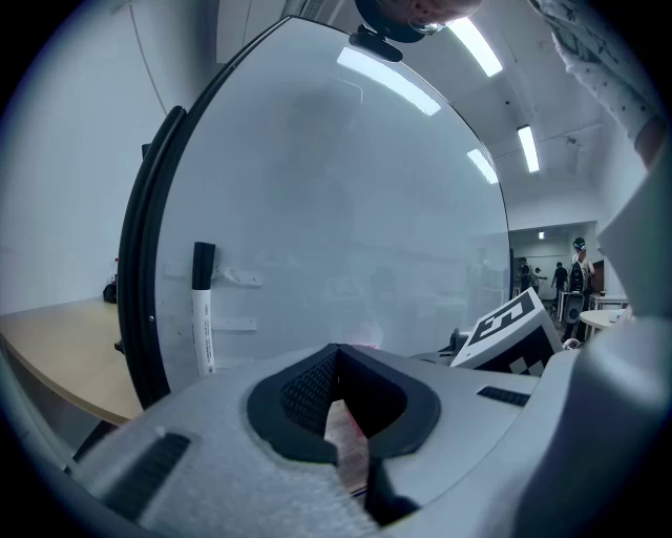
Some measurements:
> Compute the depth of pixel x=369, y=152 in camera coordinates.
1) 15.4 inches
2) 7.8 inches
2) 7.8 inches
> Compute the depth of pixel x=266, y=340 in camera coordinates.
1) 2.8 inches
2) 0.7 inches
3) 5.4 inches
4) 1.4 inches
3) 5.4 inches
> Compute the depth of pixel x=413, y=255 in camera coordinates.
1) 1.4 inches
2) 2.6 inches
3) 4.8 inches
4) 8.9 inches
4) 8.9 inches
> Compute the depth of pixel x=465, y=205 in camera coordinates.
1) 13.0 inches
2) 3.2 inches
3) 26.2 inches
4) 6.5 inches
1) 13.0 inches
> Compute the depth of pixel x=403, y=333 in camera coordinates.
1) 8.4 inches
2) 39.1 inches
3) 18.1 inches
1) 8.4 inches
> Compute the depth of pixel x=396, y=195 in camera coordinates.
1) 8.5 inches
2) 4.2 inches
1) 8.5 inches
